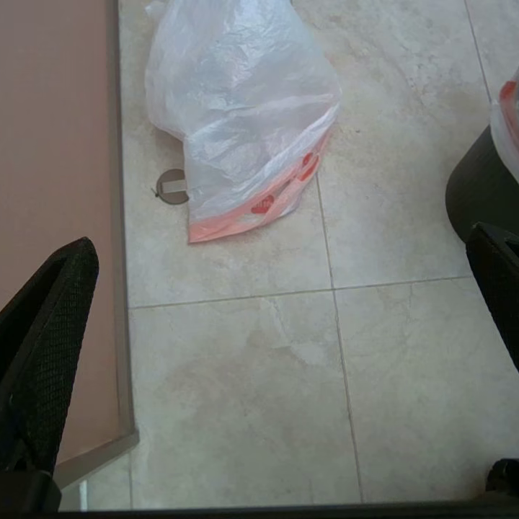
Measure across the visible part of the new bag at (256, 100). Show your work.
Real size ≈ 26.4 cm
Endpoints: (163, 130), (335, 75)
Size in the image = √((335 - 163)² + (130 - 75)²) = 181 px
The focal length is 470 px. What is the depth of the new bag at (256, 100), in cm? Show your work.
Distance = focal length × real size / size in the image = 470 × 26.4 / 181 = 68.6 cm
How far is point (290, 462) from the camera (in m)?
0.622
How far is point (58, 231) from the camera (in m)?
0.483
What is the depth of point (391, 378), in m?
0.656
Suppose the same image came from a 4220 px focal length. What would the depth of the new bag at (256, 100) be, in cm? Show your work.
Distance = focal length × real size / size in the image = 4220 × 26.4 / 181 = 615.5 cm
